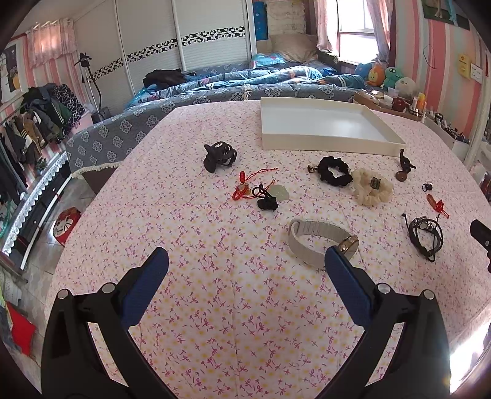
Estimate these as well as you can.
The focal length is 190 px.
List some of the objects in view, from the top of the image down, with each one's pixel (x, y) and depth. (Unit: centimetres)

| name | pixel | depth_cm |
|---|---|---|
| beige pillow | [300, 48] | 188.3 |
| blue blanket | [299, 74] | 128.6 |
| white rectangular tray | [289, 123] | 42.3 |
| black hair claw clip | [221, 153] | 29.9 |
| black scrunchie | [326, 175] | 26.7 |
| red string pendant | [243, 190] | 26.7 |
| beige scrunchie | [365, 195] | 23.2 |
| black hair claw clip | [266, 201] | 24.3 |
| beige wristwatch | [348, 243] | 15.7 |

